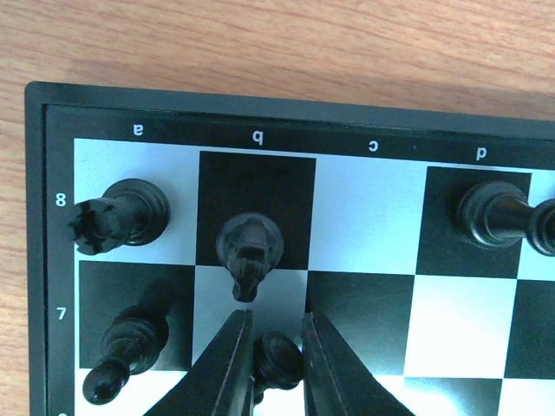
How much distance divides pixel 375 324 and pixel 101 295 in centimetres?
7.8

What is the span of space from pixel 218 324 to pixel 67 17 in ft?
0.332

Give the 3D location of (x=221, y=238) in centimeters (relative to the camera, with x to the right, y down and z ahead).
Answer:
(-1.4, 0.8, 8.9)

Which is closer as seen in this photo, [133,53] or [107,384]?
[107,384]

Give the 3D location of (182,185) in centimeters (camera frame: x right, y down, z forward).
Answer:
(-2.5, -0.6, 9.2)

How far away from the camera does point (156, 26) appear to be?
4.02 inches

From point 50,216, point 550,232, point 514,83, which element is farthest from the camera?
point 514,83

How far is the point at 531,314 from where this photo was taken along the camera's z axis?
102 mm

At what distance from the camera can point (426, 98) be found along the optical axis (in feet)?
0.359

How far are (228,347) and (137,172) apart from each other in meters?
0.052

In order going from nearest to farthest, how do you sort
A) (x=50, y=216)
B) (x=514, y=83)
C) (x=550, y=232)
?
(x=550, y=232) < (x=50, y=216) < (x=514, y=83)

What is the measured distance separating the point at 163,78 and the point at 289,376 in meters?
0.090

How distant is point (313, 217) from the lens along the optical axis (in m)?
0.095

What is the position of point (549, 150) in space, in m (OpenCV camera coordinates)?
(0.079, -0.017, 0.097)

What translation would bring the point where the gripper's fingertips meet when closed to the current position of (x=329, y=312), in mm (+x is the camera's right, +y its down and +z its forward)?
(14, -5, 3)

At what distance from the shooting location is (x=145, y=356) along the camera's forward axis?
0.290 ft

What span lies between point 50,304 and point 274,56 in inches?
3.82

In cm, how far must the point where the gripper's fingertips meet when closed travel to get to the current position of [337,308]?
1.8

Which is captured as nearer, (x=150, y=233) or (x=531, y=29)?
(x=150, y=233)

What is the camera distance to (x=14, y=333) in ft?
0.358

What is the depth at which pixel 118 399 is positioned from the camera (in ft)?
0.318

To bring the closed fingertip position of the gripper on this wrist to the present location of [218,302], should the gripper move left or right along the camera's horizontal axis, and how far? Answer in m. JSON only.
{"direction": "left", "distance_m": 0.017}

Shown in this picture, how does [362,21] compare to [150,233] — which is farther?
[362,21]

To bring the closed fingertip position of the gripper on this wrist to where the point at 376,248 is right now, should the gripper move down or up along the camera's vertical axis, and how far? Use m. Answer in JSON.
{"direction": "up", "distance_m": 0.024}

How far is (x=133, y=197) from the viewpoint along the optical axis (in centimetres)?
8.1

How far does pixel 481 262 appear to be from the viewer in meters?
0.099
